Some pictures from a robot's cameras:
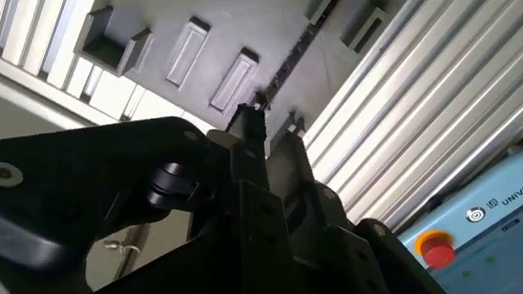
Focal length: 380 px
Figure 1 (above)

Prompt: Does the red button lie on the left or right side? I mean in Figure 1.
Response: Right

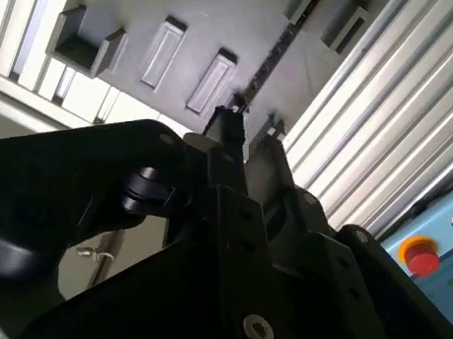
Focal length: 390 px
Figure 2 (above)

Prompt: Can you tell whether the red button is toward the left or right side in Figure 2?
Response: Right

